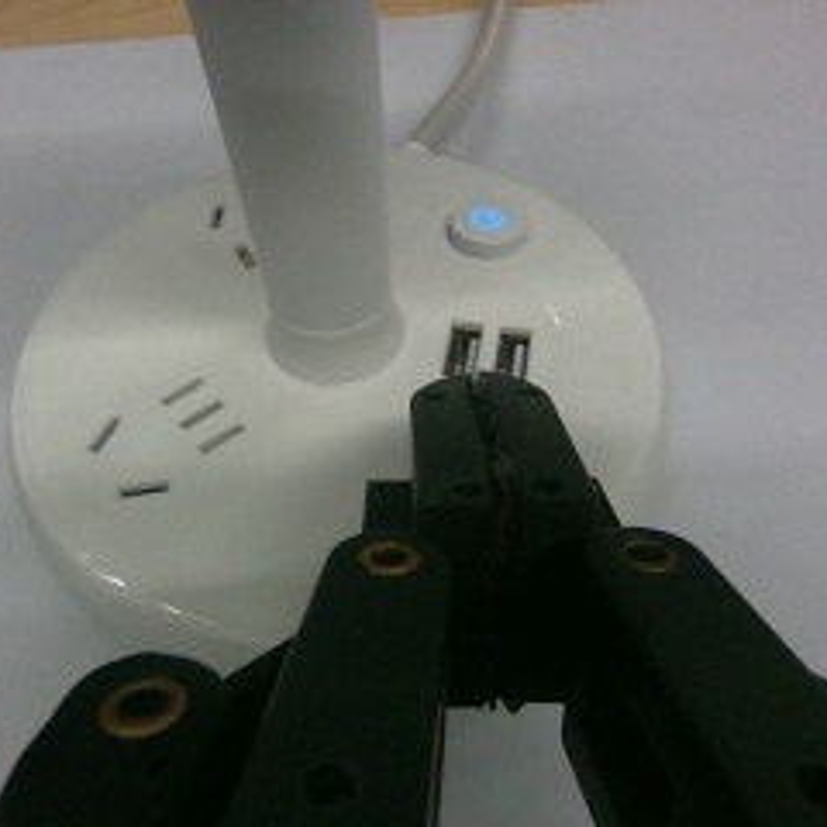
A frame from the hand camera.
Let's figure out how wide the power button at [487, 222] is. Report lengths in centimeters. 1.6 centimeters.
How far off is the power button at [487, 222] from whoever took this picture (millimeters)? 149 millimeters.
